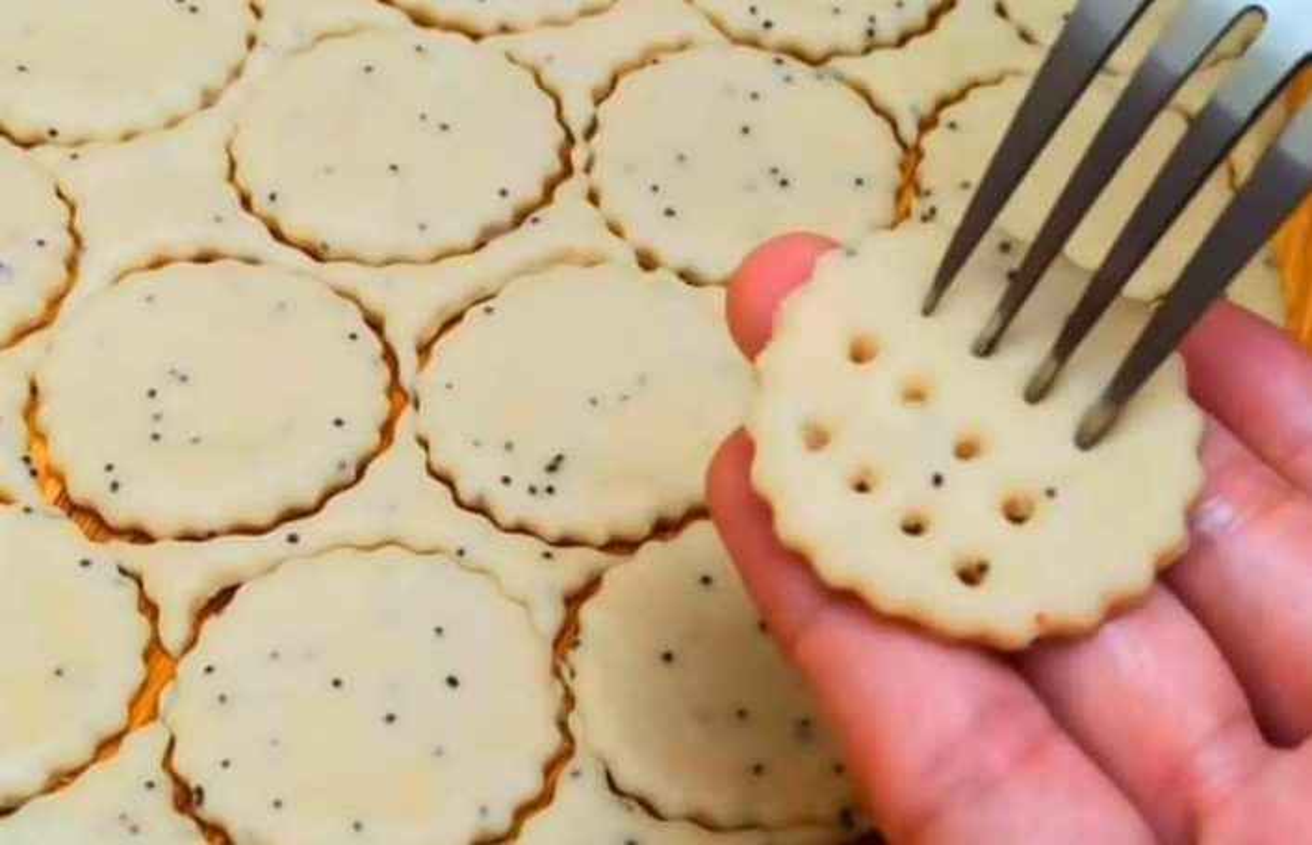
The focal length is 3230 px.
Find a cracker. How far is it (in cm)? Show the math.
Position in the image: (964, 450)
Edges: (771, 346), (1171, 558)
Span in the image = sqrt((1171 - 771)^2 + (558 - 346)^2) = 453 px
True span ≈ 4.4 cm
Distance from the camera = focal length * true span / span in the image = 3230 * 4.4 / 453 = 31.4 cm
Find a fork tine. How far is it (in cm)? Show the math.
Position in the image: (1175, 188)
Edges: (1027, 396), (1286, 39)
Span in the image = sqrt((1286 - 1027)^2 + (396 - 39)^2) = 441 px
True span ≈ 4.2 cm
Distance from the camera = focal length * true span / span in the image = 3230 * 4.2 / 441 = 30.8 cm
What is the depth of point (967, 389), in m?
0.318
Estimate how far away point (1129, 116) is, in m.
0.312
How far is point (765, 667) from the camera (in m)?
0.338
